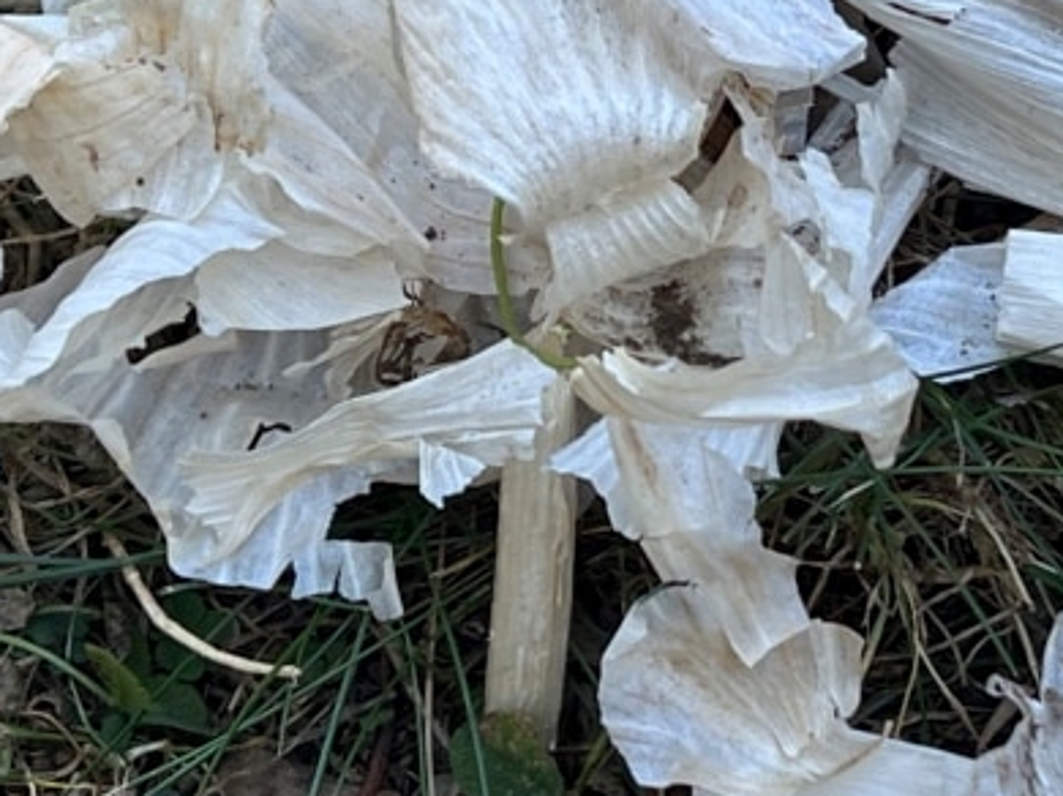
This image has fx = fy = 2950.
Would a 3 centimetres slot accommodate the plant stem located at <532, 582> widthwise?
yes
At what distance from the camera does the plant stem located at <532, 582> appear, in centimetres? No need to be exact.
43
